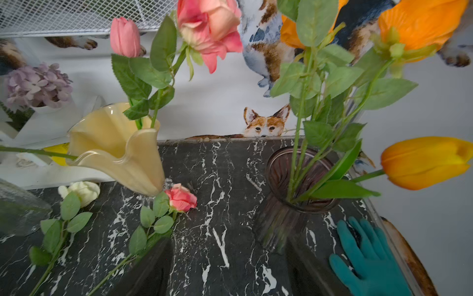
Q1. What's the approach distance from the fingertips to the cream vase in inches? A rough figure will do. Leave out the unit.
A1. 9

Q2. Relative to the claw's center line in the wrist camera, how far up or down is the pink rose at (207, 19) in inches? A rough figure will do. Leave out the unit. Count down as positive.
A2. -5

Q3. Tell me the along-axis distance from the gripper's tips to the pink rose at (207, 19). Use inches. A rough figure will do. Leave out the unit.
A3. 4

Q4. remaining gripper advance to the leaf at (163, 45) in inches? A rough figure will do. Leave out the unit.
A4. 5

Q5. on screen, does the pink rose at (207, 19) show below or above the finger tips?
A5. above

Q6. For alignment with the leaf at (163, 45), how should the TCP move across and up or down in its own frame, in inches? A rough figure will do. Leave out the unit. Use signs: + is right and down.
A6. (-3, -4)

